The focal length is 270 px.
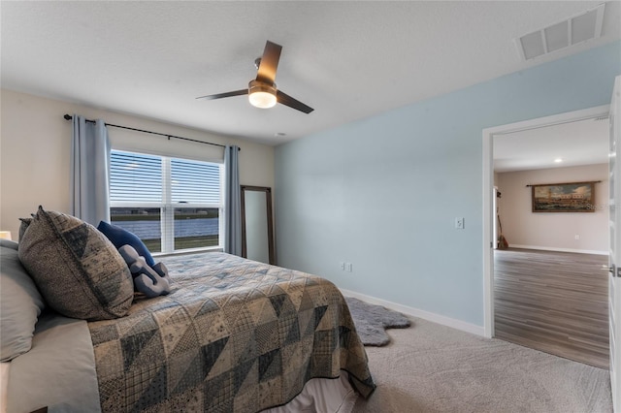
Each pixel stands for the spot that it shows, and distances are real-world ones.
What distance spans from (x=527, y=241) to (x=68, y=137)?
1084 centimetres

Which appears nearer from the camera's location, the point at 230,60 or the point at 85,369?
the point at 85,369

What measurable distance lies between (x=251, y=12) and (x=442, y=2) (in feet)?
3.93

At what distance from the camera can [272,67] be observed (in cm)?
192

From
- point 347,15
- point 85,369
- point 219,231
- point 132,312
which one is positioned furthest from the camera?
point 219,231

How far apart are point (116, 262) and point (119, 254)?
0.13 meters

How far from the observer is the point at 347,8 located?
1.69 metres

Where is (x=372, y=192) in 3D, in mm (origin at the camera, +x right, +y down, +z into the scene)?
(834, -190, 3602)

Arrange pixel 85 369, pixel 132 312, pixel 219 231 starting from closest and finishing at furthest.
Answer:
pixel 85 369, pixel 132 312, pixel 219 231

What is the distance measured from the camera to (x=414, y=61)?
2279 millimetres

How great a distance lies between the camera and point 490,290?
2596 millimetres

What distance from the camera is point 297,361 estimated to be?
4.97ft

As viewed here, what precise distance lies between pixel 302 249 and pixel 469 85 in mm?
3252

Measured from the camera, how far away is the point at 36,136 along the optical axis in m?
2.85

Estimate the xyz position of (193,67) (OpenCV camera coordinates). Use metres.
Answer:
(-1.03, -1.22, 2.33)

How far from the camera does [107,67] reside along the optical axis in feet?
7.59

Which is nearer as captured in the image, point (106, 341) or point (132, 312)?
point (106, 341)

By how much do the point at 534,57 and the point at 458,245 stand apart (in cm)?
179

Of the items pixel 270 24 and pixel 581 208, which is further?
pixel 581 208

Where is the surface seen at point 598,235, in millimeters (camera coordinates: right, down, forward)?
(7545, 751, 6980)

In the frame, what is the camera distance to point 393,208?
3385mm

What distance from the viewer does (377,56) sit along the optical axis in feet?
7.22

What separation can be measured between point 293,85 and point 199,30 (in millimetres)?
1021
